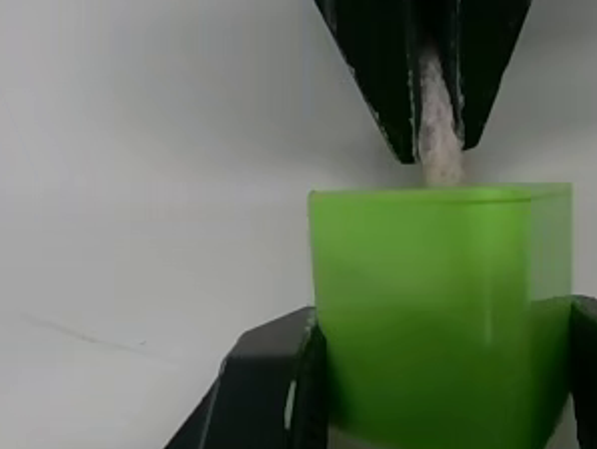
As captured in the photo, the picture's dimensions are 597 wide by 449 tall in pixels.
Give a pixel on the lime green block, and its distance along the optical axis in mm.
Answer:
[441, 327], 79 mm

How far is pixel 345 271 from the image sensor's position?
0.284 ft

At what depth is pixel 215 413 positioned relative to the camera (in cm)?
7.1

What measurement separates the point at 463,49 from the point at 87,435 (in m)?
0.066

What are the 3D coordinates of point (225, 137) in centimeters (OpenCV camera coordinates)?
(-1.0, -1.2, 11.1)

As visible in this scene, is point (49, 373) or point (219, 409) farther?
point (49, 373)

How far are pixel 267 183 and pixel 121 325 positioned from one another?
27 mm

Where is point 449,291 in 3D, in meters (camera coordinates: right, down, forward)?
(0.015, 0.007, 0.077)

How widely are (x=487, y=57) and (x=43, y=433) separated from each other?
7.2cm

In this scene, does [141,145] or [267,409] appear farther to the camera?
[141,145]

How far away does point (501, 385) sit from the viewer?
7.5 centimetres

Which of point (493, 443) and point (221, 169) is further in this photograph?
point (221, 169)

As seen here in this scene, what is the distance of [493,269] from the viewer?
0.246 ft

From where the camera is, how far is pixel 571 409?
0.316 ft

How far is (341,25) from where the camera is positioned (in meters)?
0.078

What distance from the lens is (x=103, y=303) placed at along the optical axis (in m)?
0.107

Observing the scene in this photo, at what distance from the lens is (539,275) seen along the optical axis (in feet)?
0.264
